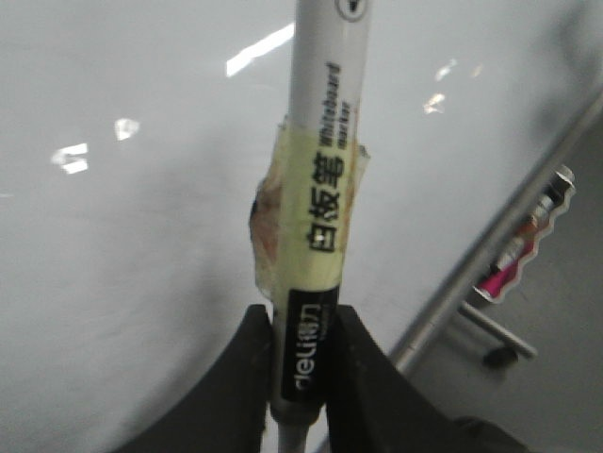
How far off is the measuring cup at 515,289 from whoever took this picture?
no measuring cup in view
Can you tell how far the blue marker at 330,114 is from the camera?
no blue marker visible
